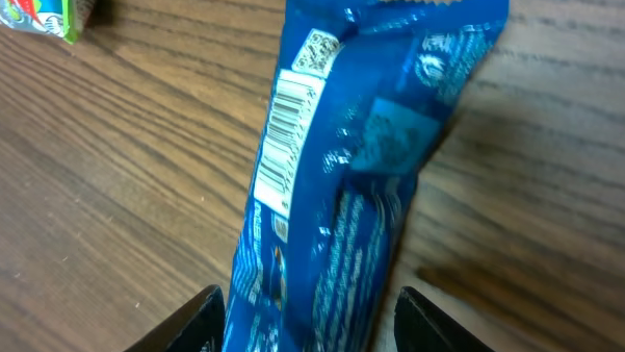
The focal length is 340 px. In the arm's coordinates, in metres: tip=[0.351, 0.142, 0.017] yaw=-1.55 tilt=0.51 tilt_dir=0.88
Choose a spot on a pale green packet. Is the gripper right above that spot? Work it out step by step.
Pale green packet: at (53, 15)
Spot straight below the gripper: (307, 304)
Gap right in the picture ≈ -0.120 m
Gap up in the picture ≈ 0.099 m
Picture right, in the arm's axes = (cos(yaw), sin(yaw)) = (cos(-1.55), sin(-1.55)) = (0.021, -1.000)
Picture up, in the arm's axes = (-sin(yaw), cos(yaw)) = (1.000, 0.021)
Move = gap right × picture right + gap up × picture up = -0.120 × (0.021, -1.000) + 0.099 × (1.000, 0.021) = (0.096, 0.122) m
New position = tip + move = (0.351, 0.142) + (0.096, 0.122) = (0.447, 0.264) m
Length of the move = √(0.096² + 0.122²) = 0.155 m
Lined up (within 0.02 m)? 0.155 ≥ 0.02, so no
